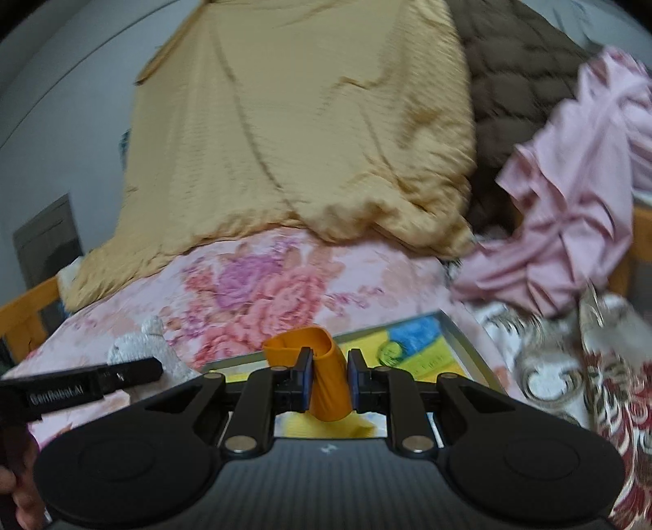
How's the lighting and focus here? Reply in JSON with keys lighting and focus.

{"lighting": "soft and a bit dim, no harsh glare", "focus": "reasonably sharp overall, slightly soft in fine detail"}

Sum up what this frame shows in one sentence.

A black gripper faces an orange cup-like item on a colourful tray, on a bed with floral pink bedding, a yellow cover and other rumpled fabrics.

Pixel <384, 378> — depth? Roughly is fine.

4 inches

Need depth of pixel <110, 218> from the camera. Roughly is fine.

45 inches

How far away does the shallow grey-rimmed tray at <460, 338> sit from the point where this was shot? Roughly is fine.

13 inches

